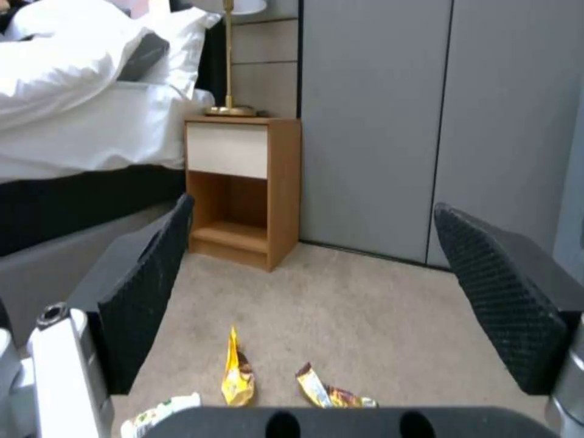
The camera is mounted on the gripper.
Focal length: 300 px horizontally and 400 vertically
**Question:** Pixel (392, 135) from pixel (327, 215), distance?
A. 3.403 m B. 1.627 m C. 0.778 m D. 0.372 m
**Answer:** D

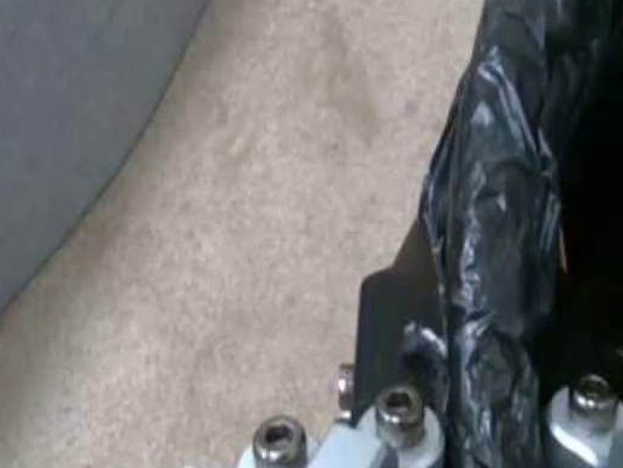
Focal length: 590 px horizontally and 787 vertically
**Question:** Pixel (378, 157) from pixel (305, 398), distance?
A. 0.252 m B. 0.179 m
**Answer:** B

